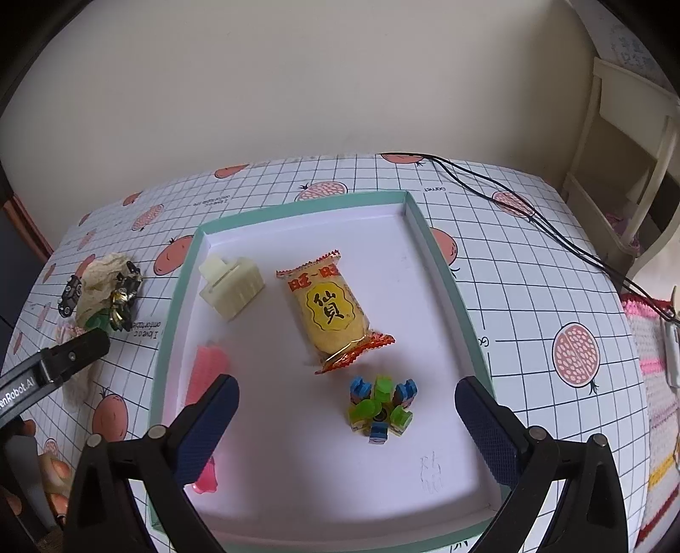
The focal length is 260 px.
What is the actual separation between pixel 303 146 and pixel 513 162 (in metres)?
0.396

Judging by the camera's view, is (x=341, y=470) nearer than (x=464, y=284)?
Yes

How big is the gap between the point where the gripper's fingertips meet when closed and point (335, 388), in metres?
0.049

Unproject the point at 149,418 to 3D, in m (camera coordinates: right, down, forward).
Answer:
(-0.140, 0.085, 0.134)

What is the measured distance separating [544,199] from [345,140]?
13.60 inches

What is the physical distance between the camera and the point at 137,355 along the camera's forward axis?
0.198 metres

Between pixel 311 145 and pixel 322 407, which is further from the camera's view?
pixel 311 145

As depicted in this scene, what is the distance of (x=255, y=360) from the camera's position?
18.7 cm

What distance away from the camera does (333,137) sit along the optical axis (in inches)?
15.65

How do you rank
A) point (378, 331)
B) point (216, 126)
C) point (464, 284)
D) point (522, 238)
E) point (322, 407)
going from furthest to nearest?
point (216, 126) > point (522, 238) > point (464, 284) > point (378, 331) > point (322, 407)

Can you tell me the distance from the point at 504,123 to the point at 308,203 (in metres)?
0.381

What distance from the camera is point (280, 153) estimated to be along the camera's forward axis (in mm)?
424

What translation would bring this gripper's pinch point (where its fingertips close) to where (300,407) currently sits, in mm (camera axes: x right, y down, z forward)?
(-31, 37, 36)

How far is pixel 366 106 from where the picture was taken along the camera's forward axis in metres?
0.344

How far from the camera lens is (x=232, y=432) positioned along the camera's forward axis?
157mm

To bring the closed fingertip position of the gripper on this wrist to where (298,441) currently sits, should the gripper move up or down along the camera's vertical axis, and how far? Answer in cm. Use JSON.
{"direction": "down", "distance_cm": 5.7}

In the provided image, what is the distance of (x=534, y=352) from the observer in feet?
0.561

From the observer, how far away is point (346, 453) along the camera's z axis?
0.478 ft

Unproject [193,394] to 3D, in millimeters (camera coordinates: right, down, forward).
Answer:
(-105, 66, 151)

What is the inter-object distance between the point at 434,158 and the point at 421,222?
19.1cm

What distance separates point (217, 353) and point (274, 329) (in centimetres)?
5.0

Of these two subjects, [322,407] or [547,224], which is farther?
[547,224]

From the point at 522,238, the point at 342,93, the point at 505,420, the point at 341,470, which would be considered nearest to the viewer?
the point at 505,420

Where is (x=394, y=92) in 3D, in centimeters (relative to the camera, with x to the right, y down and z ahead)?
(7.9, -33.3, 31.7)

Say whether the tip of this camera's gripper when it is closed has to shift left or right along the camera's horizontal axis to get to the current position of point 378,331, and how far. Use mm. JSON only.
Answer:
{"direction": "right", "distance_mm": 24}

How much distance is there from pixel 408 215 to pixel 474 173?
15.3 centimetres

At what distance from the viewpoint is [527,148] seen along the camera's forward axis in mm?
334
